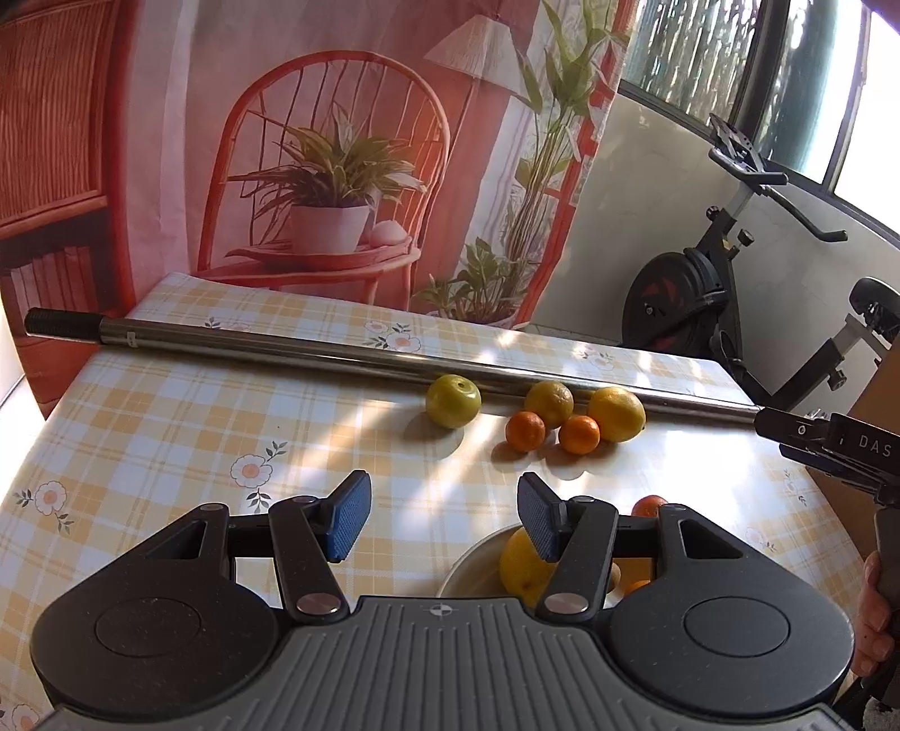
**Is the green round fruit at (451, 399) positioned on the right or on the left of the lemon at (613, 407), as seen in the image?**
left

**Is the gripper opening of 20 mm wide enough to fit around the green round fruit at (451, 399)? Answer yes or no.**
no

